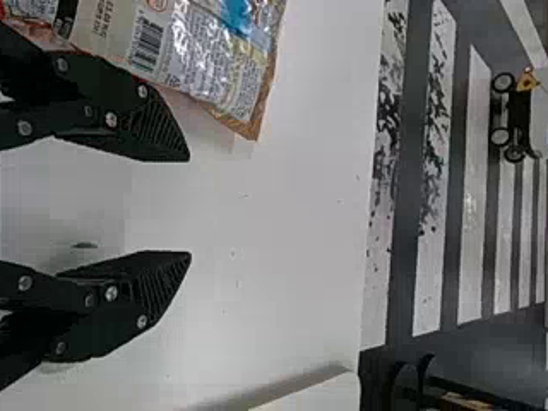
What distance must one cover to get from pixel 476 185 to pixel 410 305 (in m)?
1.430

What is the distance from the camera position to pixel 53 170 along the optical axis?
25.5 centimetres

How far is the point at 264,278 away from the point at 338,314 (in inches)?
5.45

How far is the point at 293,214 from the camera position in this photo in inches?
16.06

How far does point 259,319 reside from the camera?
0.373 m

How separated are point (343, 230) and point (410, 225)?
183.3 centimetres

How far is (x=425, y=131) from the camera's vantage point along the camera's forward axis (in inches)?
90.57

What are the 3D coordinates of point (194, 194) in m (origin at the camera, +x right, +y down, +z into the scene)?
(-0.067, -0.010, 0.326)

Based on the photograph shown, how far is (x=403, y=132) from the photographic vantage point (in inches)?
82.60

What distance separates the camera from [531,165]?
14.320 feet

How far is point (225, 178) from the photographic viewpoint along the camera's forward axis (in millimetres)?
347

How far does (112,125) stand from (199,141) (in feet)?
0.536

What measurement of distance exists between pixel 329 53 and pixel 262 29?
0.548 feet

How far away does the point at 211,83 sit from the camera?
0.282m

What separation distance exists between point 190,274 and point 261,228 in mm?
86

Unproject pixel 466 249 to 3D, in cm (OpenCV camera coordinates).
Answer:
(151.7, 34.5, 279.5)

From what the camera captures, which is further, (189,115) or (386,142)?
(386,142)

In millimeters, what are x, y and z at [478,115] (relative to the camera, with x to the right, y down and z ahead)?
(1736, -765, 2992)

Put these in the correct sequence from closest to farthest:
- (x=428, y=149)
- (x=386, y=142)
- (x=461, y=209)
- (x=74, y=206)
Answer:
(x=74, y=206) → (x=386, y=142) → (x=428, y=149) → (x=461, y=209)

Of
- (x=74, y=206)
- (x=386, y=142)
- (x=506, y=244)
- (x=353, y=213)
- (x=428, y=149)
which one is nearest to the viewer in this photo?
(x=74, y=206)

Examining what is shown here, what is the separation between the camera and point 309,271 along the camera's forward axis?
0.425 metres

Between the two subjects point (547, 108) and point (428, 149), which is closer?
point (428, 149)

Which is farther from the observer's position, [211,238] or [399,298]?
[399,298]
